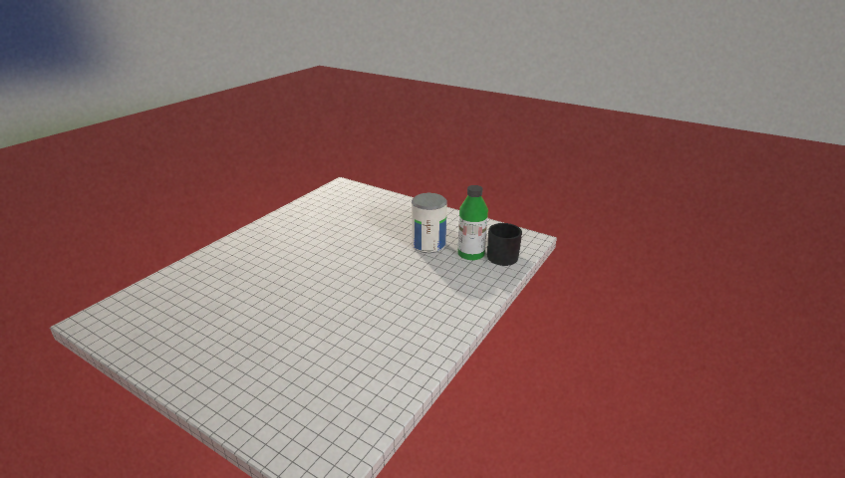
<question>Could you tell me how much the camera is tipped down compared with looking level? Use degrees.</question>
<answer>30</answer>
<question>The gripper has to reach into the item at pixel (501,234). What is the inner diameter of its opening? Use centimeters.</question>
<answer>5.9</answer>
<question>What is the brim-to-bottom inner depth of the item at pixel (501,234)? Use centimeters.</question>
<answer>6.2</answer>
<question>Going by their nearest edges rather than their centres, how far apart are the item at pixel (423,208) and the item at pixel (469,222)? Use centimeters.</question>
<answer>2.9</answer>
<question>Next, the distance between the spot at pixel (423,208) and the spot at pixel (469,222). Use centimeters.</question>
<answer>9.6</answer>
